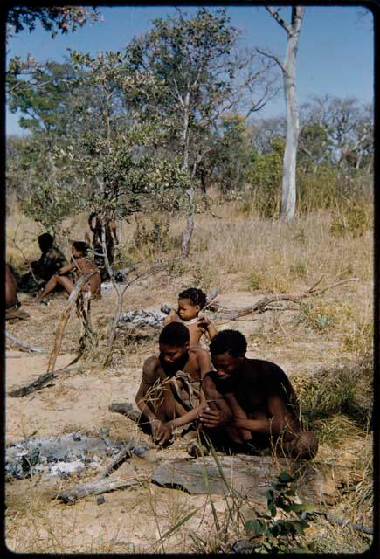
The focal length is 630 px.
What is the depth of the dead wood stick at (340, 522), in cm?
250.6
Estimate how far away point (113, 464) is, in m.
3.361
